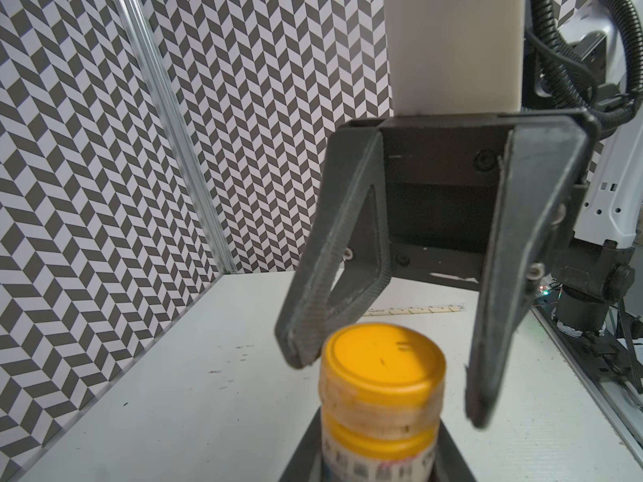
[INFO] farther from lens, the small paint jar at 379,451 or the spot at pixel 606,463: the spot at pixel 606,463
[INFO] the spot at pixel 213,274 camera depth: 75 cm
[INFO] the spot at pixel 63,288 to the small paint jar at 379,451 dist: 54 cm
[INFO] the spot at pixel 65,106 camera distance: 48 cm
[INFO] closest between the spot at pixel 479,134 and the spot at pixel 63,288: the spot at pixel 479,134
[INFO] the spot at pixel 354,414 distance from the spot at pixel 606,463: 36 cm
